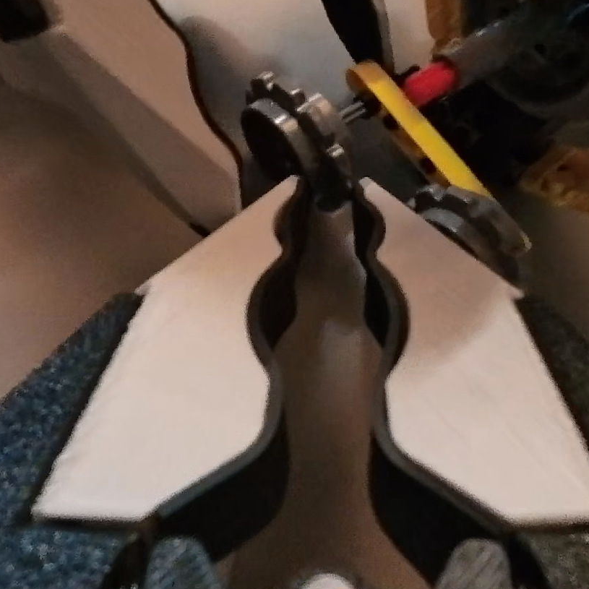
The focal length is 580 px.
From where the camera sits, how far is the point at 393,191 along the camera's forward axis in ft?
0.59

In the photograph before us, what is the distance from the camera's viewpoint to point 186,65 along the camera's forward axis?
0.11m

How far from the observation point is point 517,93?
11.5cm

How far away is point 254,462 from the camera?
72 millimetres

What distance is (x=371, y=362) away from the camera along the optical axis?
0.16 metres

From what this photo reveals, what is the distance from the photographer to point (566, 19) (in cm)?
9.8

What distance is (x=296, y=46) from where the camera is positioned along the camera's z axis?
0.609 feet

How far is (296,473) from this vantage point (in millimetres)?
153
